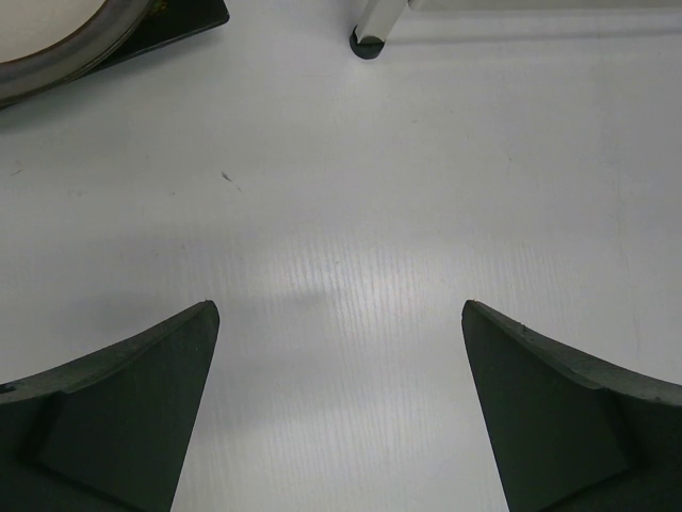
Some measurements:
1. farther from camera: the spot at pixel column 468, row 248 or the spot at pixel column 35, row 496? Answer in JSON.
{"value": "spot at pixel column 468, row 248"}
2. Checking: how far is the spot at pixel column 184, row 84 from my camera right now, in centimeters? Answer in JSON.
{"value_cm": 26.0}
3. I'd like the distance from the camera to the spot at pixel column 348, row 243. Report lengths in centimeters. Answer in JSON.
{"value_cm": 27.8}
4. which of the spot at pixel column 622, row 354 and the spot at pixel column 233, row 306 does the camera see from farther away
Answer in JSON.
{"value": "spot at pixel column 622, row 354"}
